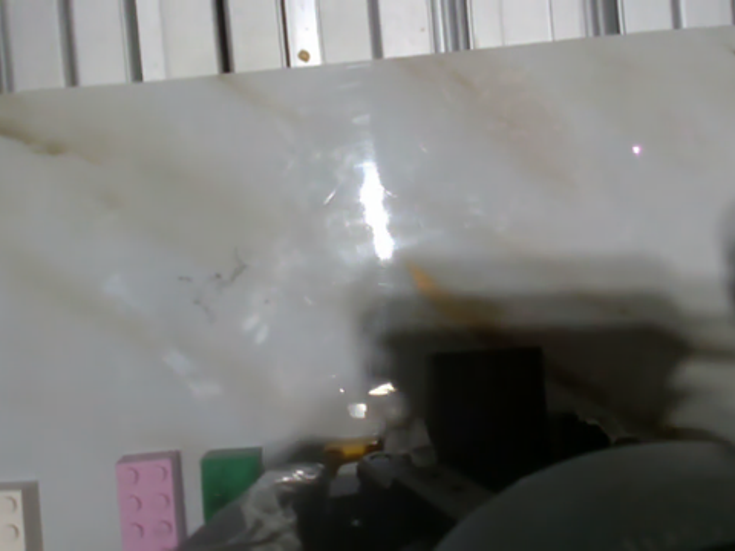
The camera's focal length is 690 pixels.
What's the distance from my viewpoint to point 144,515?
Approximately 199 millimetres.
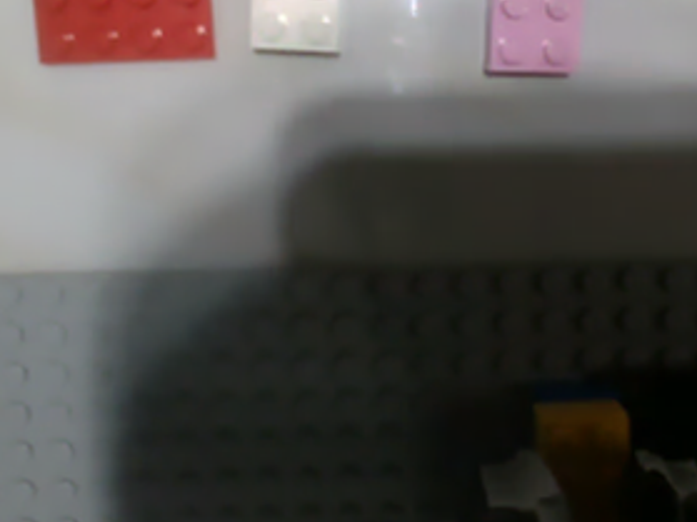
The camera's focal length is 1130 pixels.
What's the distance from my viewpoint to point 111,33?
Approximately 207 millimetres.
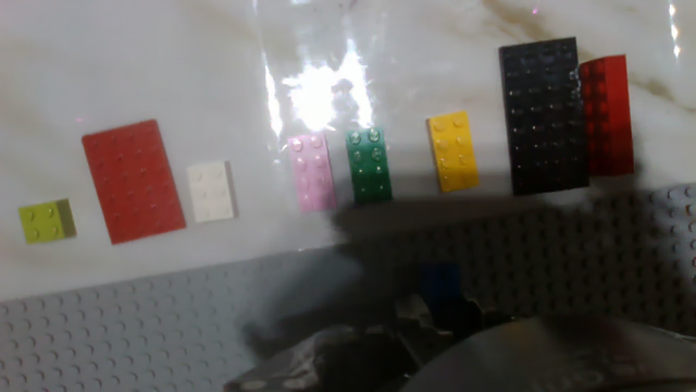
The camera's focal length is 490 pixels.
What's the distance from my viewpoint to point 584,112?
Approximately 209 millimetres.
